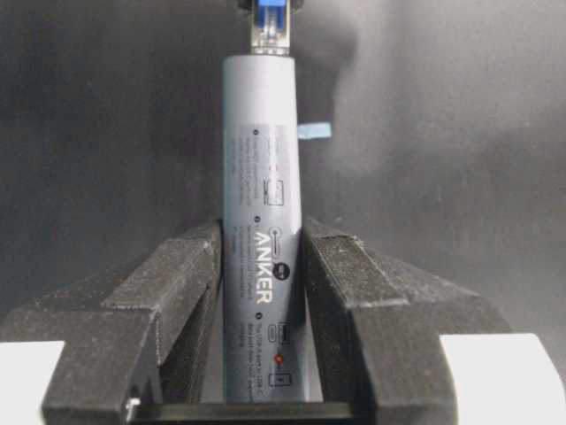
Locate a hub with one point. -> 263,222
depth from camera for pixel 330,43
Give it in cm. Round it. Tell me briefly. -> The camera is separated from pixel 330,43 by 20 cm.
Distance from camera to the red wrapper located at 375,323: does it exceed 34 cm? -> There isn't a red wrapper in this view.
